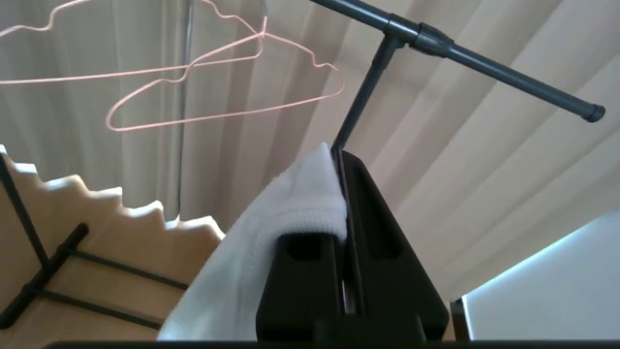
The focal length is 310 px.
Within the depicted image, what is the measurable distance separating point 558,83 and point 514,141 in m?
0.186

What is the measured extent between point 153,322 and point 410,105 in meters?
1.141

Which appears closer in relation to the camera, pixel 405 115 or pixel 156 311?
pixel 405 115

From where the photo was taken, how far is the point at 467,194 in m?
1.051

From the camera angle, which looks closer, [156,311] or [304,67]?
[304,67]

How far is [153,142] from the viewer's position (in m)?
1.163

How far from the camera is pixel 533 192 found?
99.6 centimetres

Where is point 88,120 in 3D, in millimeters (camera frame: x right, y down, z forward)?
(-778, -193, 1118)

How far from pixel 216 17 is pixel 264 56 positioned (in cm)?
15.3

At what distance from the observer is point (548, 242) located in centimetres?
114.3

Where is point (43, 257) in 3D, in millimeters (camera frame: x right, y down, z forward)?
(-914, 286, 1086)

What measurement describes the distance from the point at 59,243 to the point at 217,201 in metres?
0.613

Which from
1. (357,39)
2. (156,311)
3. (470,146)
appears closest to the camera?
(357,39)

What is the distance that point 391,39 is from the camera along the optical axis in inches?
15.99

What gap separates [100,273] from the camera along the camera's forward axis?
119.2 cm

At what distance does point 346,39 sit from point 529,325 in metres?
1.212

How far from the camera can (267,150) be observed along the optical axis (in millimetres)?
1120

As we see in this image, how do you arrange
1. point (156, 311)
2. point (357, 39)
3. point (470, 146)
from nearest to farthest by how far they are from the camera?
point (357, 39) → point (470, 146) → point (156, 311)

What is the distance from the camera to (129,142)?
1133mm

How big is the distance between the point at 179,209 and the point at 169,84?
59.4cm

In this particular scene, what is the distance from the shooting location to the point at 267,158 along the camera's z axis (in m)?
1.148

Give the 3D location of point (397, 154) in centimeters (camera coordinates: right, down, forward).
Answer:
(28.7, -6.4, 100.5)

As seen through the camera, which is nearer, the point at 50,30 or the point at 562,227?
the point at 50,30
